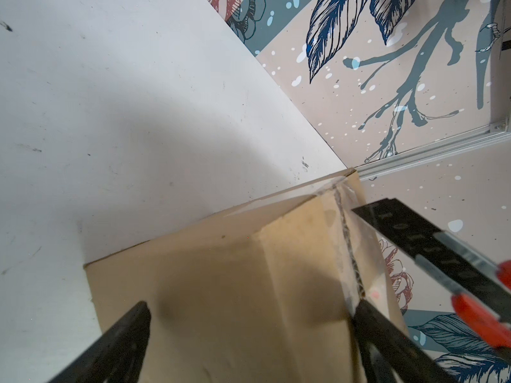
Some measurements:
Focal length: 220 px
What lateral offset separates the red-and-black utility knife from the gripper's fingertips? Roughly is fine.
0.09 metres to the right
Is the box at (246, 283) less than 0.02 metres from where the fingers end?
no
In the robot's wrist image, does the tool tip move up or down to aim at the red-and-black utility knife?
up
